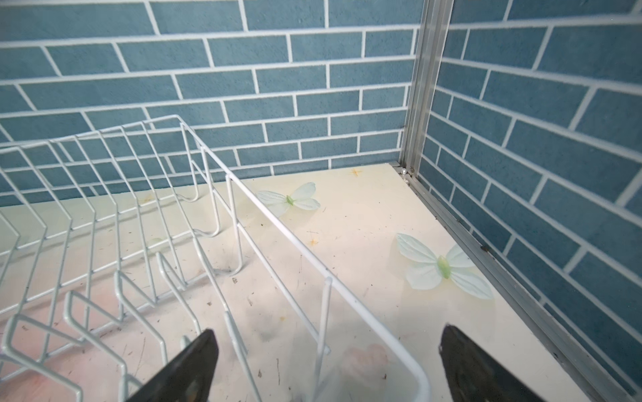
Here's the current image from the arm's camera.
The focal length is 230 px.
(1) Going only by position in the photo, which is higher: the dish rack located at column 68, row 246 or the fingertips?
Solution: The dish rack located at column 68, row 246.
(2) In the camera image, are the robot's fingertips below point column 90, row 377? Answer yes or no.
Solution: No.
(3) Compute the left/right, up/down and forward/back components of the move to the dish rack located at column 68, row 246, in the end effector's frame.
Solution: 354 mm to the left, 93 mm down, 200 mm forward.
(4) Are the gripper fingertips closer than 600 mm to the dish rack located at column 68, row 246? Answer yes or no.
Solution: Yes.
